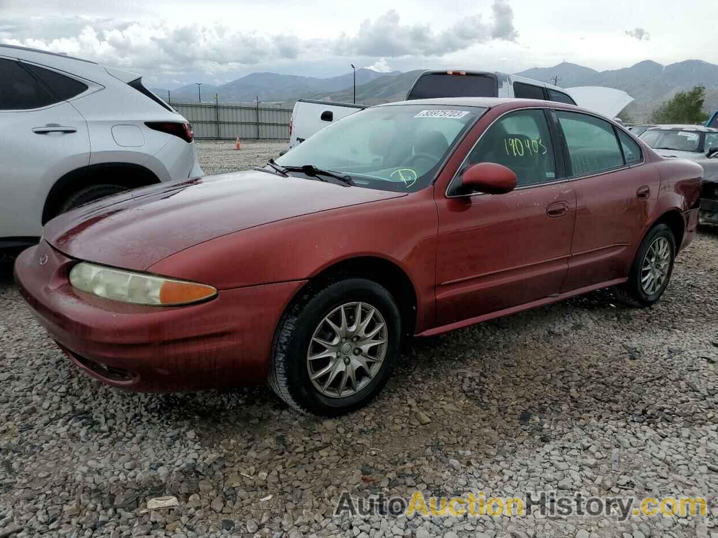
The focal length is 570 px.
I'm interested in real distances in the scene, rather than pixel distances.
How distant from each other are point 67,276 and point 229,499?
3.95 feet

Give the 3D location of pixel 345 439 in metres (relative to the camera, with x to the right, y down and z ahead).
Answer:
(-0.06, 0.79, 2.62)

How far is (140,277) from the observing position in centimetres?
226

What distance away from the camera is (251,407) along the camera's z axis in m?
2.84

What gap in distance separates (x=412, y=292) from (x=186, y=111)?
31428mm

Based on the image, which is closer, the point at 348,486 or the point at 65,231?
the point at 348,486

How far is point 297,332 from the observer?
8.03 ft

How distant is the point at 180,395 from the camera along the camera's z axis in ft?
9.62

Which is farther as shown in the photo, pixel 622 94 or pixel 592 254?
pixel 622 94

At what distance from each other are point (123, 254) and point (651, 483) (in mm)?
2391

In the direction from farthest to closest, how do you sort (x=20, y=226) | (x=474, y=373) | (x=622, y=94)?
(x=622, y=94) > (x=20, y=226) > (x=474, y=373)

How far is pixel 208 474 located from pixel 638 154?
3.70m

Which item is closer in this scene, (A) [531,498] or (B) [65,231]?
(A) [531,498]

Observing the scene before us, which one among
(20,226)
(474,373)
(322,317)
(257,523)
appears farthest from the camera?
(20,226)

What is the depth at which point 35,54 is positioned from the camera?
4308mm

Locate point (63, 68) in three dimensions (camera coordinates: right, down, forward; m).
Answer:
(-2.26, -1.53, 4.33)

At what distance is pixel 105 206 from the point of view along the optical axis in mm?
2996

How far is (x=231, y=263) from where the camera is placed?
2.31 metres

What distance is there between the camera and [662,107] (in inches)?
2878

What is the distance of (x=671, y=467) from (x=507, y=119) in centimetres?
203

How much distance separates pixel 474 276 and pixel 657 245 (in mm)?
2067

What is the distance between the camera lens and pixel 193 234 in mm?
2411

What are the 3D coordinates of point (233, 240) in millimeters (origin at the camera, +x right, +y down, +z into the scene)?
(-523, -119, 2366)
